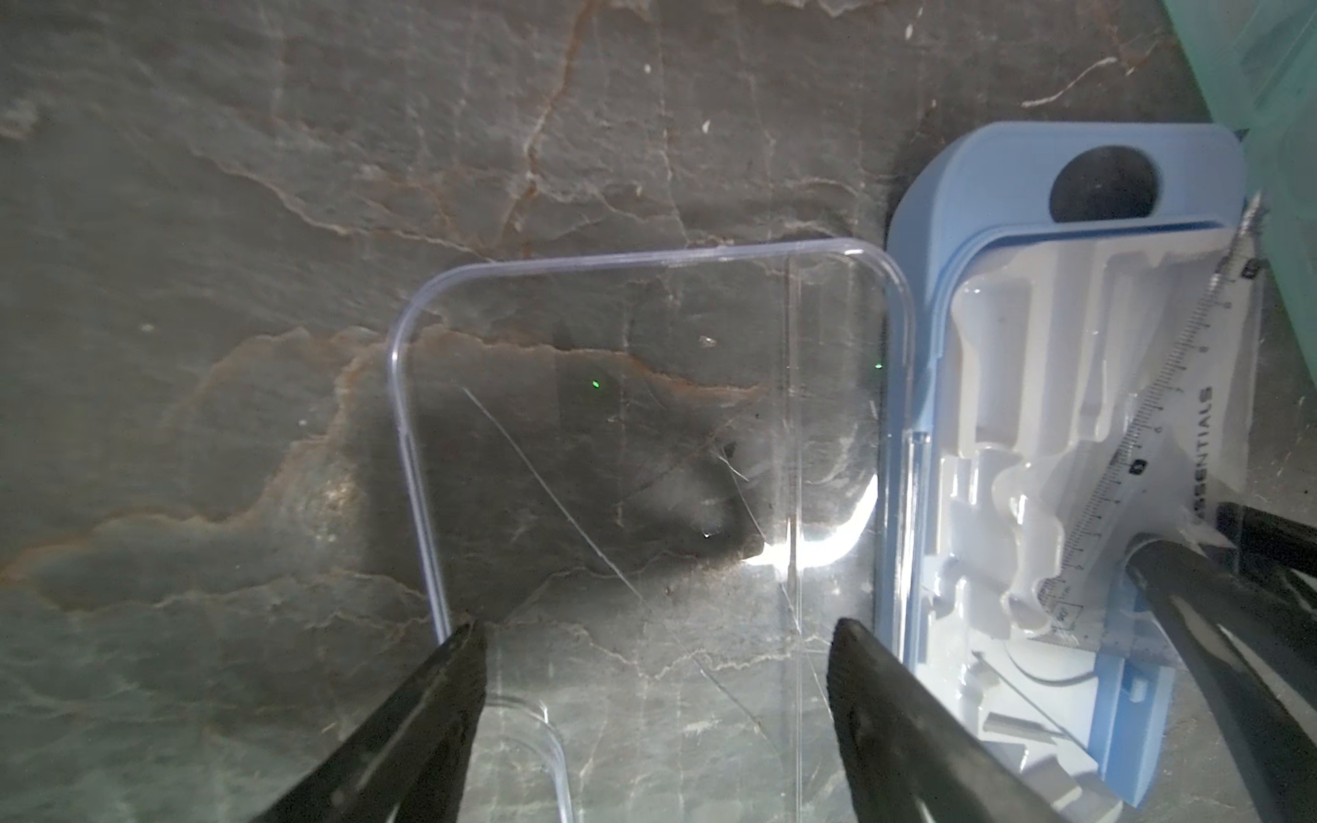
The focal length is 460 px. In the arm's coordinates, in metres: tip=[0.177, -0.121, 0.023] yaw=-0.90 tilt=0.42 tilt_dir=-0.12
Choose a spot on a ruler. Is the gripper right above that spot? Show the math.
Ruler: at (1167, 426)
Spot straight below the gripper: (638, 614)
Gap right in the picture ≈ 0.129 m
Gap up in the picture ≈ 0.040 m
Picture right, in the arm's axes = (cos(yaw), sin(yaw)) = (cos(-0.90), sin(-0.90)) = (0.622, -0.783)
Picture up, in the arm's axes = (-sin(yaw), cos(yaw)) = (0.783, 0.622)
Move = gap right × picture right + gap up × picture up = 0.129 × (0.622, -0.783) + 0.040 × (0.783, 0.622) = (0.112, -0.076) m
Target = tip + move = (0.177, -0.121) + (0.112, -0.076) = (0.289, -0.197) m
Length of the move = √(0.112² + (-0.076)²) = 0.135 m
Lined up (within 0.02 m)? 0.135 ≥ 0.02, so no
